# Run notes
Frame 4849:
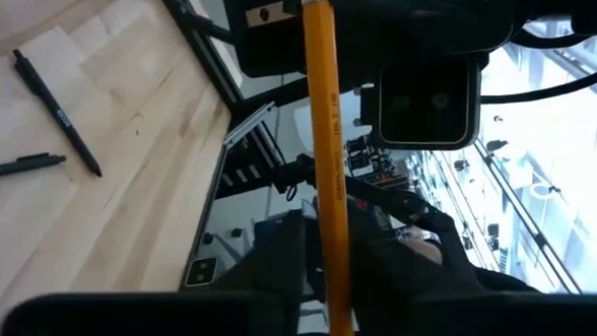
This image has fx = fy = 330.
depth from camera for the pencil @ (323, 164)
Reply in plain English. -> It's about 8.4 cm away.
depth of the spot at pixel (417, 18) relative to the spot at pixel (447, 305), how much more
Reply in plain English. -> Approximately 5.9 cm.
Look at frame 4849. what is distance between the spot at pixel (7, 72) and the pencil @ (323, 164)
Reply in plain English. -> I get 38.1 cm.
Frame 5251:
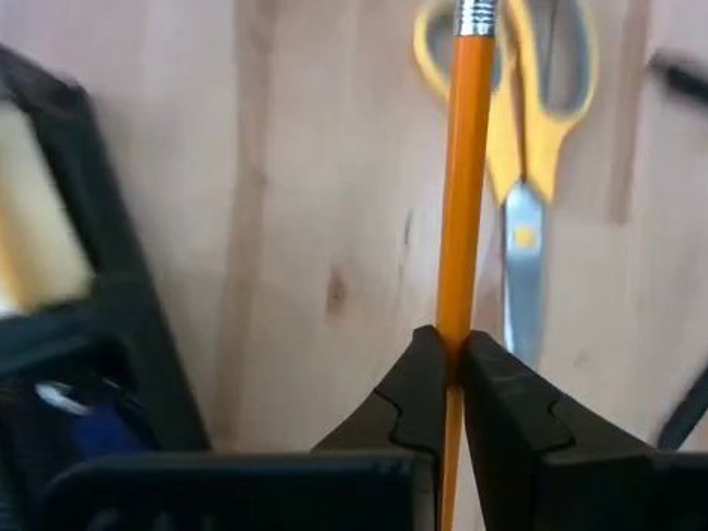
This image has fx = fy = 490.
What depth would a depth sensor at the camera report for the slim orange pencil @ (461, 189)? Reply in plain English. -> It's roughly 8.8 cm from the lens.
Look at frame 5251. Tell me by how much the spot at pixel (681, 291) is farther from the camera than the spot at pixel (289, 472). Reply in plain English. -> 17.0 cm farther.
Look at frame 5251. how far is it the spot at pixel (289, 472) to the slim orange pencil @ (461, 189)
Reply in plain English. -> About 6.5 cm, straight-line.
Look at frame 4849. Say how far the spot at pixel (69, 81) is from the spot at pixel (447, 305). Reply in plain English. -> Roughly 45.9 cm in a straight line.
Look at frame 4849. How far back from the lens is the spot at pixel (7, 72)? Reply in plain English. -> Depth: 31.3 cm.
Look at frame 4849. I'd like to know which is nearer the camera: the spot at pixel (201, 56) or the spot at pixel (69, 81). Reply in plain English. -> The spot at pixel (69, 81) is the nearer one.
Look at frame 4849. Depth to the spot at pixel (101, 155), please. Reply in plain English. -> Maybe 39.5 cm.
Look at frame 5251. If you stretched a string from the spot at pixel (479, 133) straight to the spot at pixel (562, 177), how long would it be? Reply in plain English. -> Around 13.9 cm.
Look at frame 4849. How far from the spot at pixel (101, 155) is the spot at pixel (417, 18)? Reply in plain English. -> Looks like 40.5 cm.
